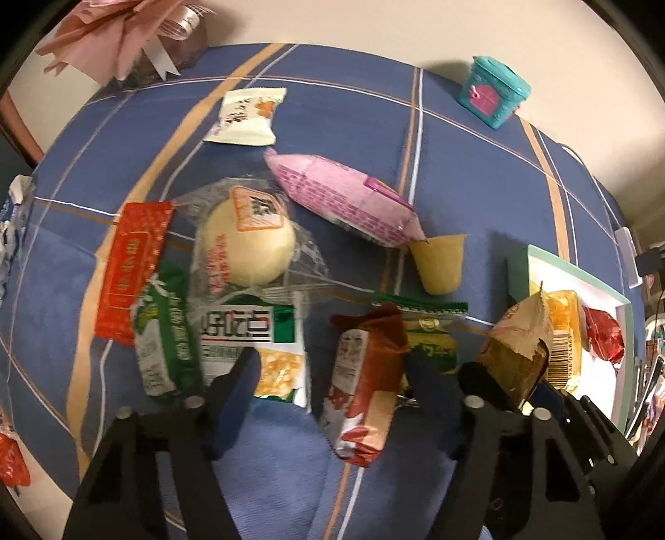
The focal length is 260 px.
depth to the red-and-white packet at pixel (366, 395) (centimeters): 10.8
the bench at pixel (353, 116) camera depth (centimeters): 21.0
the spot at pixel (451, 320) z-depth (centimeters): 16.4
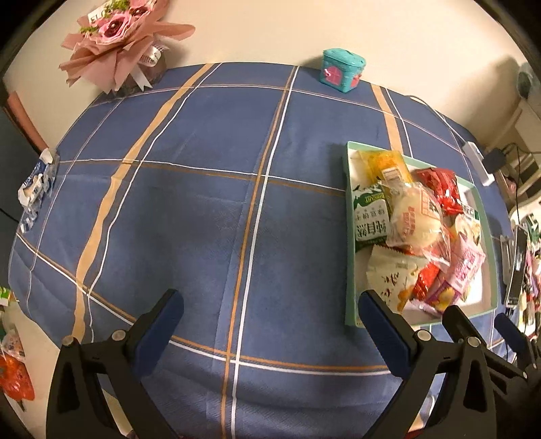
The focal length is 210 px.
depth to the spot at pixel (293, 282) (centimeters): 20.6
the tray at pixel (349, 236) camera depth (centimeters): 21.4
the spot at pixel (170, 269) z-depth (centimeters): 20.7
